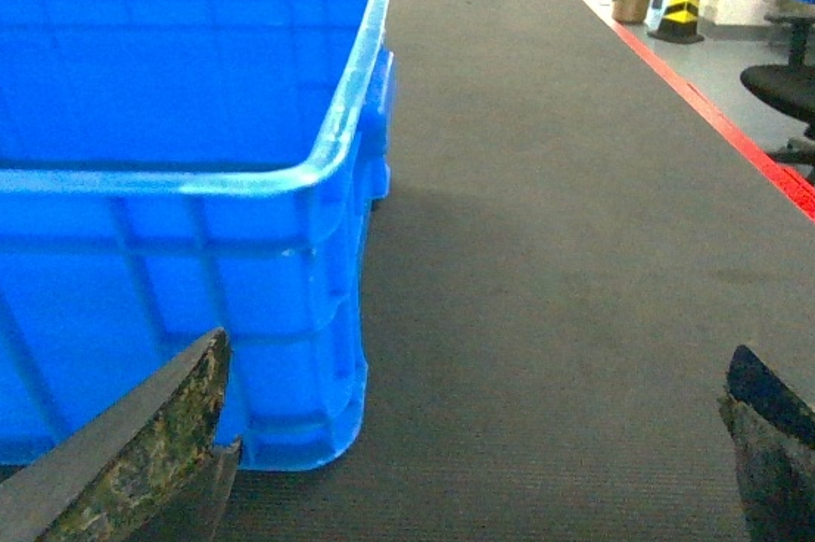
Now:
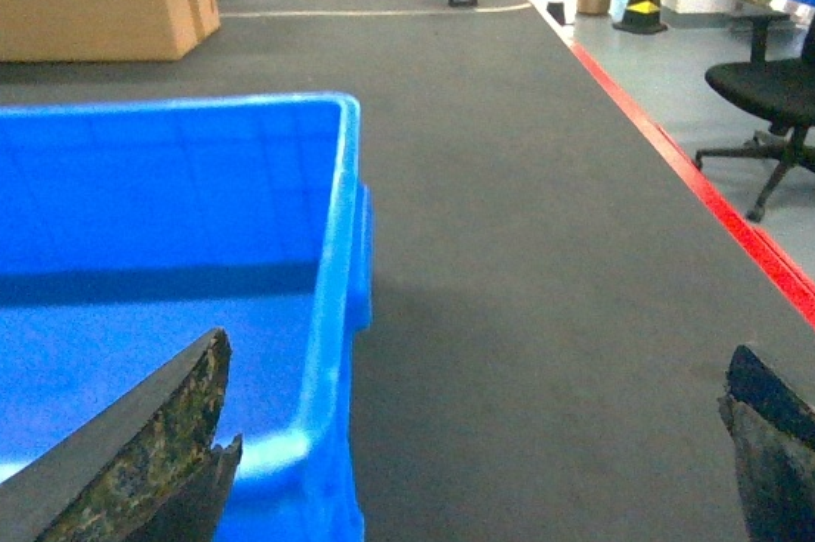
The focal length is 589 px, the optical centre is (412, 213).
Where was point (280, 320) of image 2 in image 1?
hidden
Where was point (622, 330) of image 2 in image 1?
[641, 238]
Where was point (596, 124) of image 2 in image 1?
[625, 79]
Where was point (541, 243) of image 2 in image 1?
[563, 167]
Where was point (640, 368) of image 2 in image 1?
[657, 268]
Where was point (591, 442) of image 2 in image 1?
[603, 323]
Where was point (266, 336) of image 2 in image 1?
hidden
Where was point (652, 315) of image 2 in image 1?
[672, 228]
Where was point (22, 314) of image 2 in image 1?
hidden
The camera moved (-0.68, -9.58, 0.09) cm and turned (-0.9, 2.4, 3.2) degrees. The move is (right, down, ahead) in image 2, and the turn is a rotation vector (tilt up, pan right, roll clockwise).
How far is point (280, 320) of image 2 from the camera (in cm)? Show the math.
Match in image 1: hidden, so can't triangulate
Depth by eye ≈ 48.4 cm
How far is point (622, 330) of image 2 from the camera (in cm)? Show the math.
Match in image 1: (641, 238)
Lens distortion: small
With the camera's turn undone = (641, 238) rotated by (0.9, -2.4, -3.2) degrees = (614, 216)
Disparity in y = 216 − 330 = -114 px
Pixels from centre = 216 − 213 = 3 px
Depth = (focal length × move down − pixels from centre × move ahead) ÷ disparity = (589 × (-9.58) − 3 × 0.09) ÷ (-114) = (-5642.62 − 0.27) ÷ (-114) = -5642.89 ÷ (-114) = 49.5 cm
